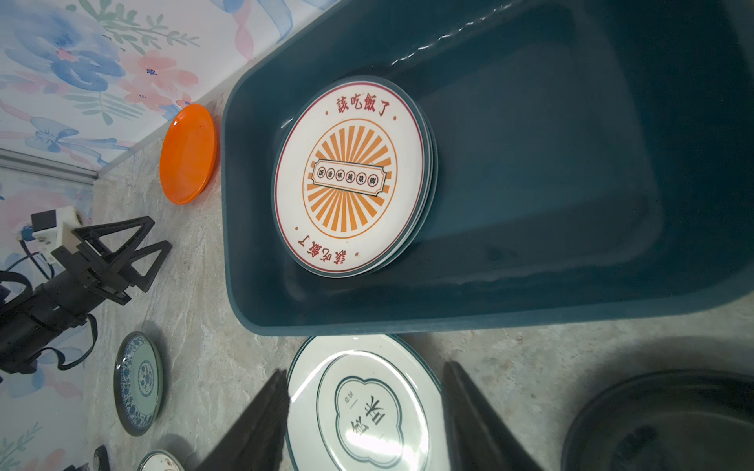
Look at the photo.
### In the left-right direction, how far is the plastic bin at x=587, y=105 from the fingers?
16.3cm right

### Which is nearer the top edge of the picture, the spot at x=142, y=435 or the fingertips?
The fingertips

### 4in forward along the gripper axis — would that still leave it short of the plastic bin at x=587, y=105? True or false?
True

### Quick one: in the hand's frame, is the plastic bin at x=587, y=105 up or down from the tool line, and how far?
8.1cm up

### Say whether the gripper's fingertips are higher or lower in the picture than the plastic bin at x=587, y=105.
Lower

